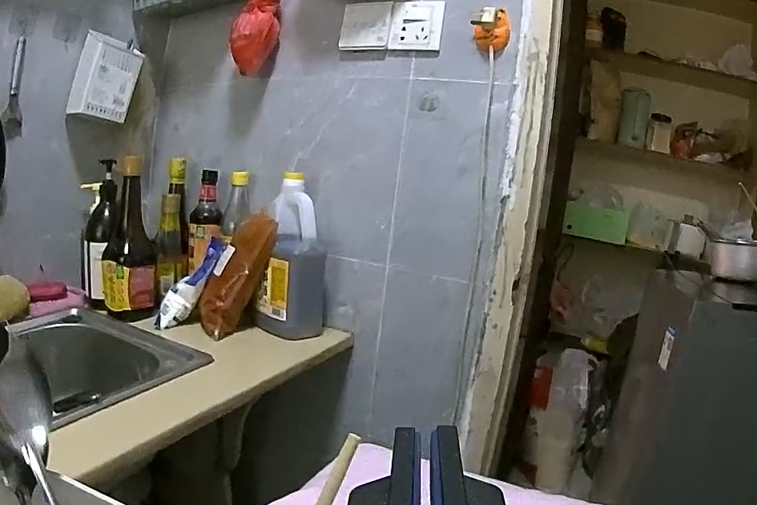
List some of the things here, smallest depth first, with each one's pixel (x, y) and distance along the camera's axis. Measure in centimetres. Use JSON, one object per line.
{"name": "white plastic basket", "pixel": [106, 75], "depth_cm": 68.4}
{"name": "brown plastic bag", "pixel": [223, 300], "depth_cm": 71.0}
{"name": "plastic jug", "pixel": [291, 299], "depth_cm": 72.9}
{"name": "plastic jug", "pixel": [635, 114], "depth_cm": 169.9}
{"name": "brown plastic bag", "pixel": [605, 89], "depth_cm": 171.7}

